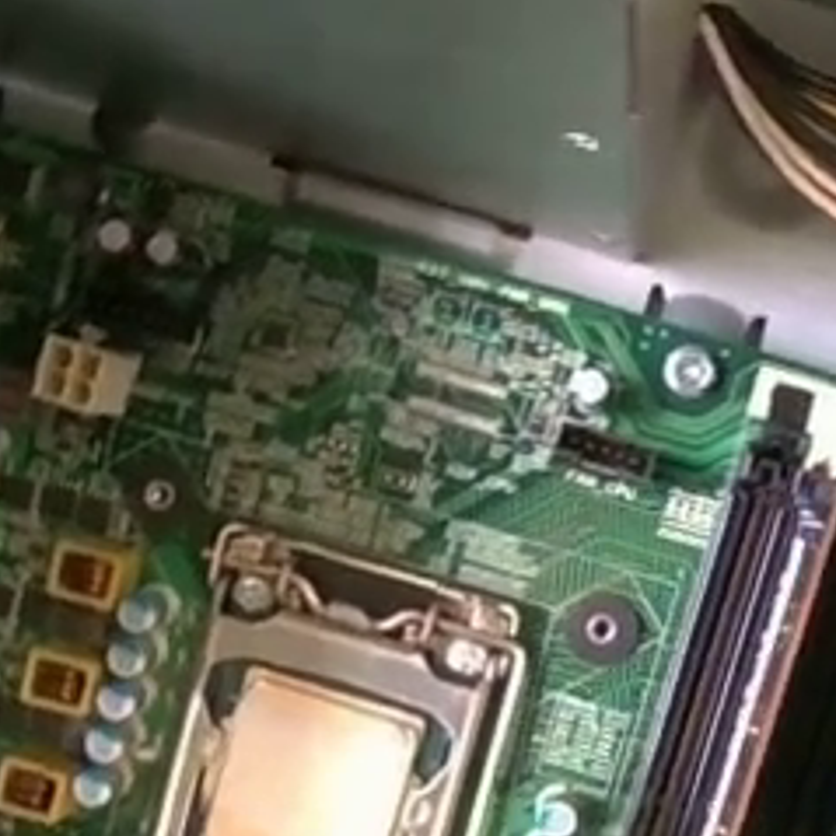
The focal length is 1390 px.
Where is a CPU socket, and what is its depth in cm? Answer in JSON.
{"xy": [351, 701], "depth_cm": 22.3}
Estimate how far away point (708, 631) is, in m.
0.218
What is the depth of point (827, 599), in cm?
20.9
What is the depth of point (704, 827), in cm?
21.8
